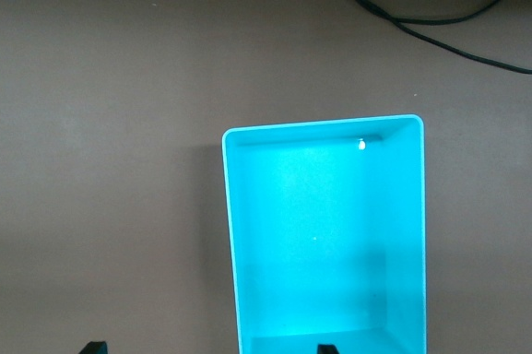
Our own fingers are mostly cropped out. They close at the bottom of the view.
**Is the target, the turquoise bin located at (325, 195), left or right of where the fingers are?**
Right

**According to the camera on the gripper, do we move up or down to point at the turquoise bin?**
Up

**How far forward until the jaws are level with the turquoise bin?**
36.9cm

